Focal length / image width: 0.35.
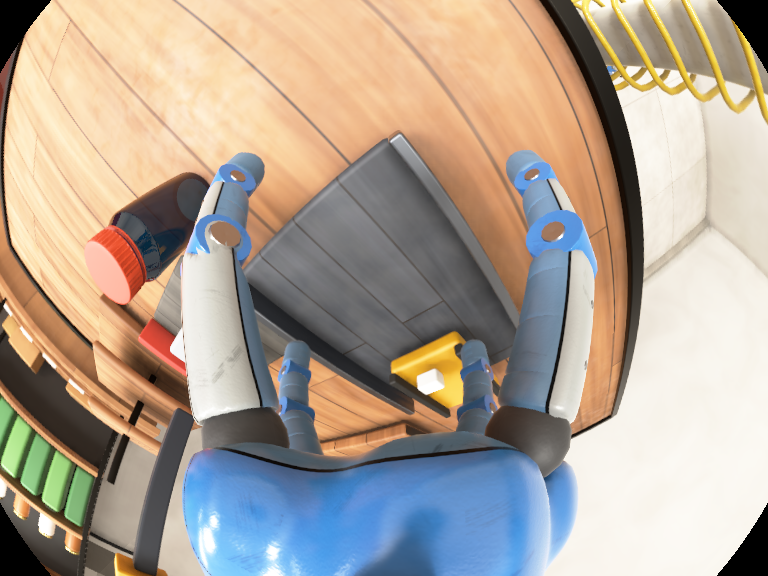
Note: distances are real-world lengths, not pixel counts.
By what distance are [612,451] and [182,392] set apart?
1.840m

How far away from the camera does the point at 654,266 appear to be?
1164mm

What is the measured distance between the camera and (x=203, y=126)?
0.606ft

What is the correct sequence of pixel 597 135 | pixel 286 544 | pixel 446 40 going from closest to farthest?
1. pixel 286 544
2. pixel 446 40
3. pixel 597 135

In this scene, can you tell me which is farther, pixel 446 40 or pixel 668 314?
pixel 668 314

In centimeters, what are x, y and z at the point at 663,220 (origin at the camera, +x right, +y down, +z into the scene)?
(180.4, -43.6, 98.2)

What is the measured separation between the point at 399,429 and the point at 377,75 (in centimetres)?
59.6

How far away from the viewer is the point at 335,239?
0.254 meters

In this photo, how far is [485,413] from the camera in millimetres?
114

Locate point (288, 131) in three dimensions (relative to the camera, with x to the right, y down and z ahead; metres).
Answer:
(-0.086, -0.141, 0.199)

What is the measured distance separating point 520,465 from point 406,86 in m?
0.244

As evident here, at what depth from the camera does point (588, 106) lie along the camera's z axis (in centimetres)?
16.5

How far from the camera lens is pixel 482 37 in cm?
14.2

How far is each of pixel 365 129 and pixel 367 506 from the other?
0.242 m

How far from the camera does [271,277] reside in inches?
11.13

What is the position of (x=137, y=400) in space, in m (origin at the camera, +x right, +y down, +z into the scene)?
(-0.545, 0.249, 0.366)

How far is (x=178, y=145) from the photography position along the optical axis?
7.56 inches

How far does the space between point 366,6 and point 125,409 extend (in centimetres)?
186.2

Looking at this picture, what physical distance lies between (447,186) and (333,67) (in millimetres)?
152

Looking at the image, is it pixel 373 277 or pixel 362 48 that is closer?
pixel 362 48

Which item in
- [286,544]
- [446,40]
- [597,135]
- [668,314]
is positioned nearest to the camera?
[286,544]

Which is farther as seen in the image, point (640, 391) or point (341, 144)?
point (640, 391)

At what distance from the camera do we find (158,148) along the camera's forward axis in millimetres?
189
